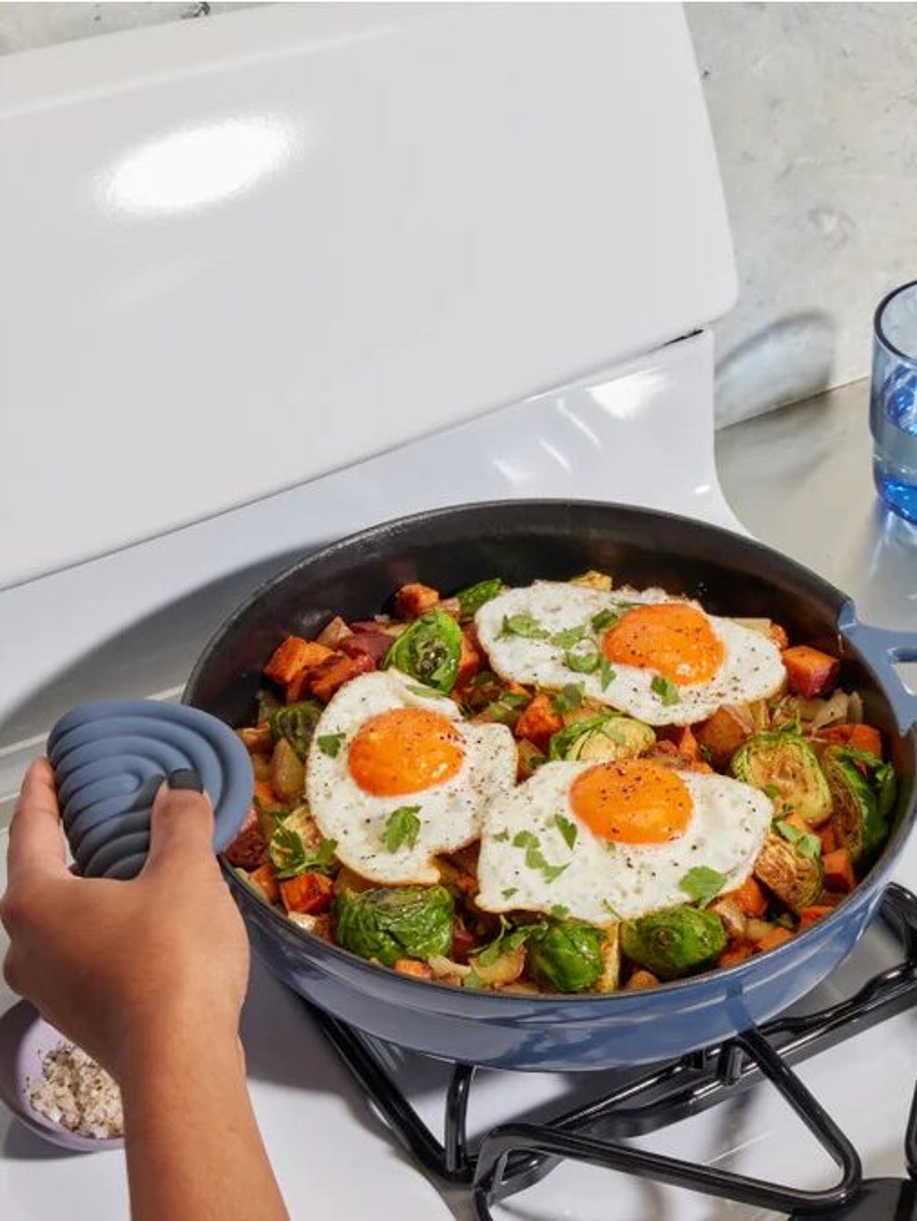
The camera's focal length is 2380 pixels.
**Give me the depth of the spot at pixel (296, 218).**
about 36.0 in

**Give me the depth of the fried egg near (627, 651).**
about 37.4 in

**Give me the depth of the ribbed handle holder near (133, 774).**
about 30.6 in

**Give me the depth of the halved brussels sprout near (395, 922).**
about 32.9 in

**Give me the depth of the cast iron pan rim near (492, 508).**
about 38.4 in

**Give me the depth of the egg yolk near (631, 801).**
about 34.3 in

